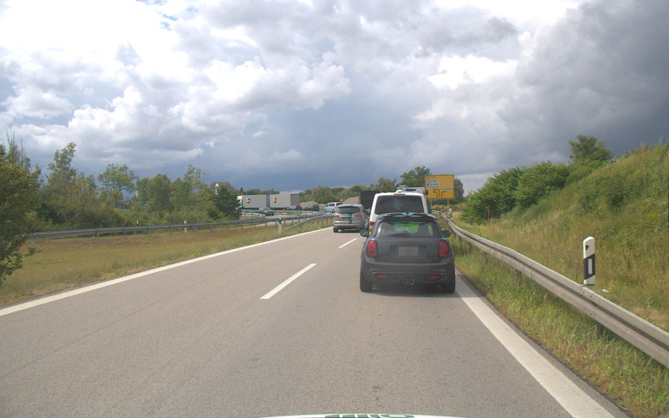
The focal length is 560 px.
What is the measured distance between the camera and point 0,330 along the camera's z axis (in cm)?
708

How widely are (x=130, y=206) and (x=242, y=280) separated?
71.0 metres

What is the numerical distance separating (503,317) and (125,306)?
5.75 meters

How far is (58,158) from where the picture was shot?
64.5m

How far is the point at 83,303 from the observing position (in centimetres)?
911

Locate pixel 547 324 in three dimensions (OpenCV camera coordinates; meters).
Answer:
(2.59, 1.41, 7.02)

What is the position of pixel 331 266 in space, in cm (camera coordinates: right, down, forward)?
(-22, 152, 1478)

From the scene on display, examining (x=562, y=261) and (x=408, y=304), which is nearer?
(x=408, y=304)

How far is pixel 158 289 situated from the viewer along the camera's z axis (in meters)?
10.6

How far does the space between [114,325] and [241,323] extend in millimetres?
1647

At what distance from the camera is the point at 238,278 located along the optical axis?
1225 cm

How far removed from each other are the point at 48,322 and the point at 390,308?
4.82m

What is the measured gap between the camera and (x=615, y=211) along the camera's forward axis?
71.2ft

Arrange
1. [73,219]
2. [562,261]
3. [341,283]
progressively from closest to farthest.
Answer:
[341,283]
[562,261]
[73,219]

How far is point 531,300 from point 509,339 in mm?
2533

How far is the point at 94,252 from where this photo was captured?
3527cm

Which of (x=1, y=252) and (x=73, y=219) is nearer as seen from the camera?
(x=1, y=252)

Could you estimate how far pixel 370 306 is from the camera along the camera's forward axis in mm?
8830

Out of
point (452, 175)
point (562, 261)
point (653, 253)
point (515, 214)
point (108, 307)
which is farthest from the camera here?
point (452, 175)

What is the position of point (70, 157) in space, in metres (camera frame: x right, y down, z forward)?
(-31.20, -5.33, 65.25)

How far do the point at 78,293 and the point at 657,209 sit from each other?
1718 cm

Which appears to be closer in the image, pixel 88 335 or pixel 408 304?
pixel 88 335

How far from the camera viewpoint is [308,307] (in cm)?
872
